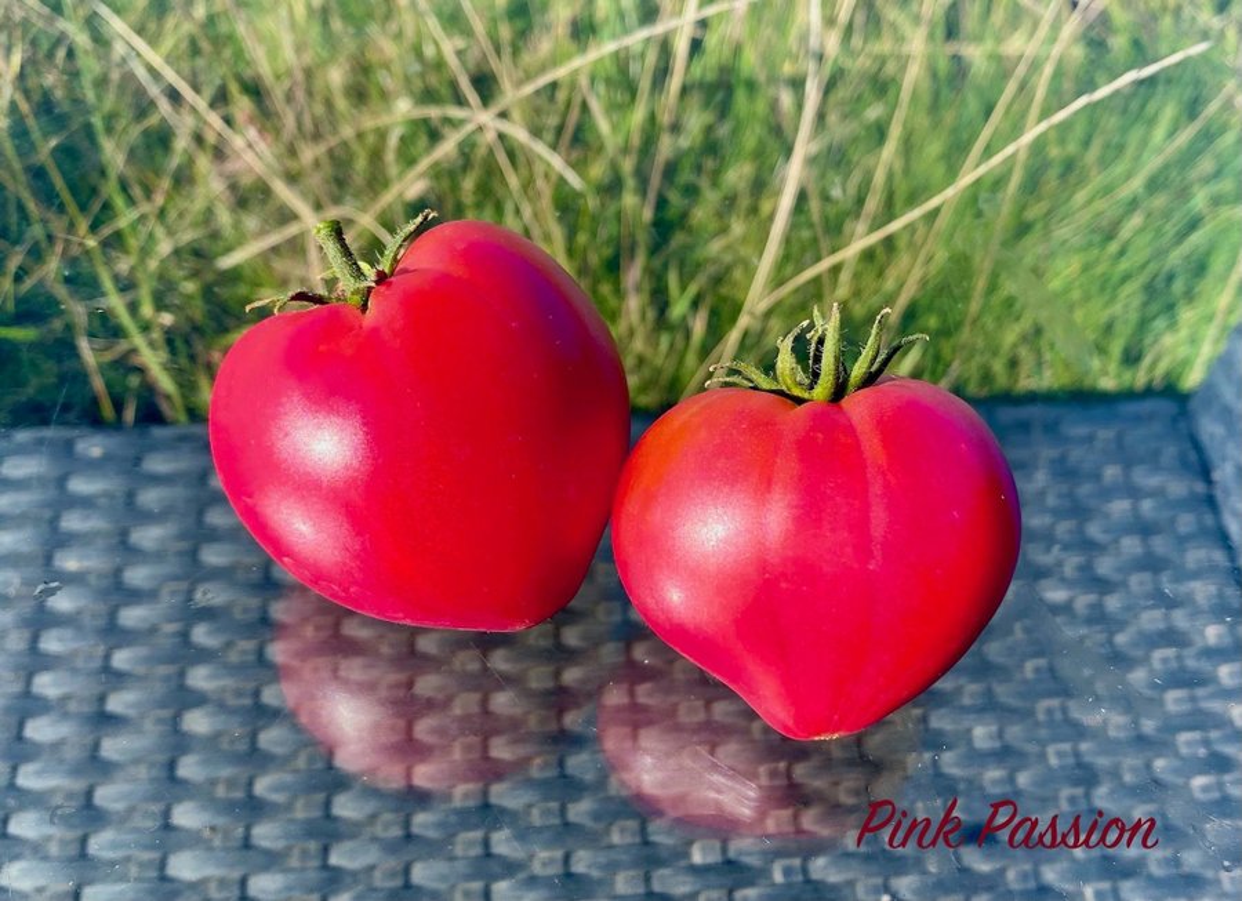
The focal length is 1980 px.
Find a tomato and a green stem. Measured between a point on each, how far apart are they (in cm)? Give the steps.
Tomato: at (820, 536), depth ≈ 42.3 cm
Green stem: at (821, 362), depth ≈ 44.8 cm
Difference in the image plane ≈ 3.8 cm
Depth difference = 44.8 − 42.3 = 2.5 cm
Straight-line distance = √(difference in the image plane² + depth difference²) = √(3.8² + 2.5²) = 4.5 cm
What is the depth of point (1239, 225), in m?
0.582
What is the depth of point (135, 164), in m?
0.573
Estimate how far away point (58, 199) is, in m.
0.577
